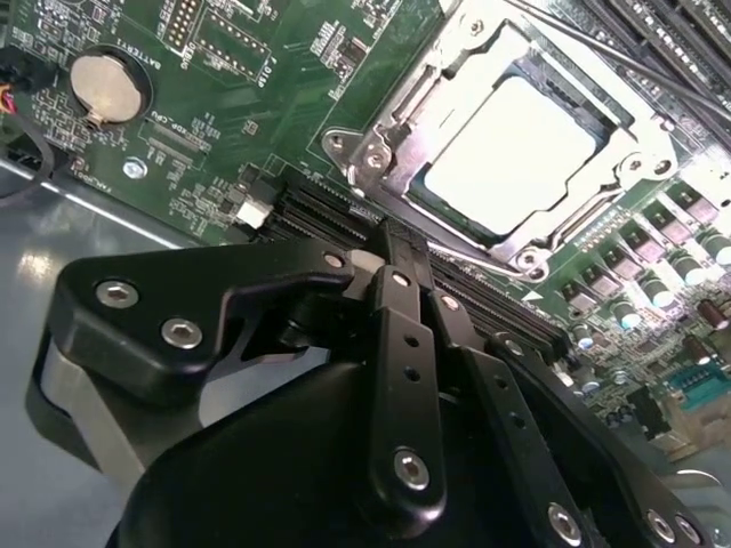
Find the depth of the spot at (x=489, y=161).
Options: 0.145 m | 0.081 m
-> 0.145 m
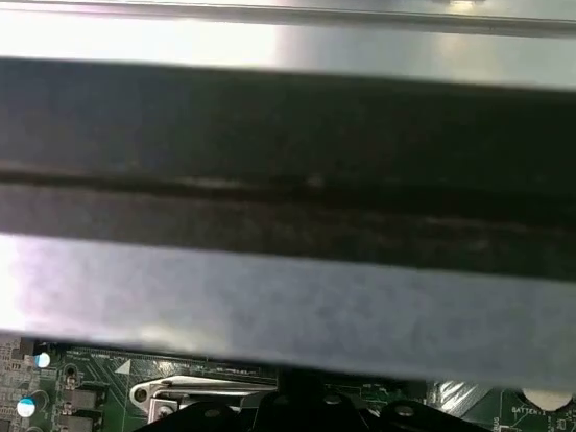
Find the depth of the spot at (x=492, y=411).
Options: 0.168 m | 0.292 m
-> 0.168 m
